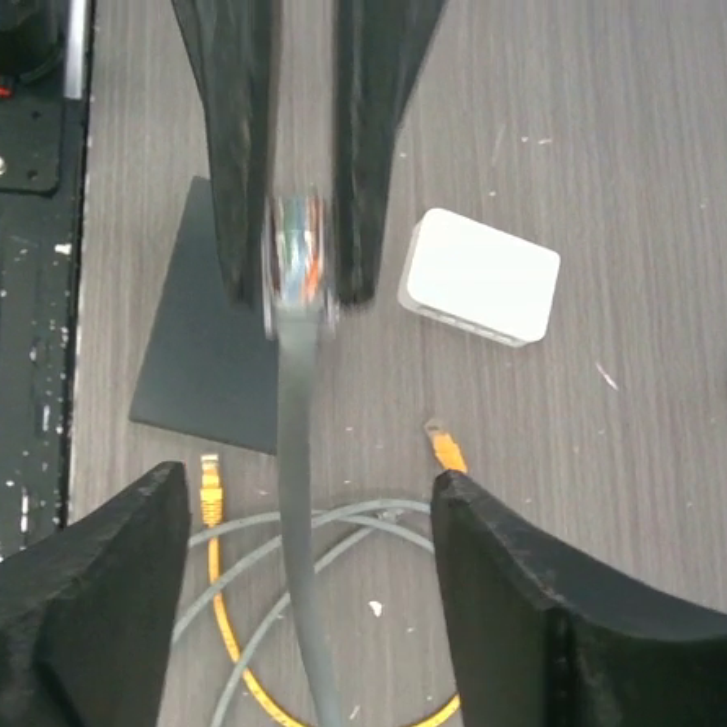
**Question:** Teleop here, how wide is the small white rounded-corner plastic box so I can set the jaws?
A: 0.073 metres
B: 0.033 metres
**Answer:** A

**Question:** how big is the small white rounded-corner plastic box lengthwise
A: 0.039 metres
B: 0.108 metres
C: 0.065 metres
**Answer:** B

**Question:** Estimate the camera's range to the small white rounded-corner plastic box.
A: 1.444 metres
B: 0.277 metres
C: 0.833 metres
D: 0.480 metres
**Answer:** D

